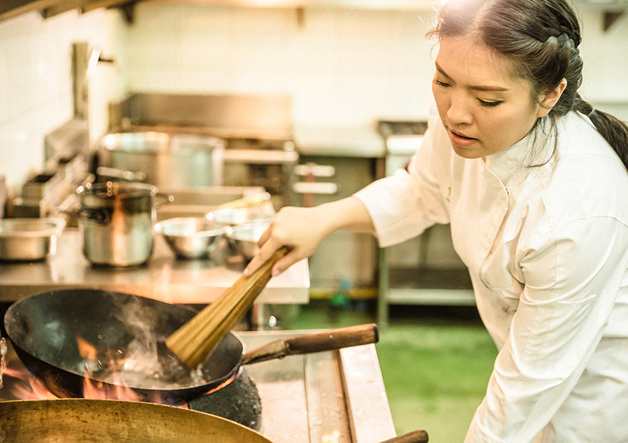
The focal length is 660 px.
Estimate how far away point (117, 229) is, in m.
1.662
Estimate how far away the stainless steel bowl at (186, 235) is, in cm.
178.5
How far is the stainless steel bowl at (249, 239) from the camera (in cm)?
181.6
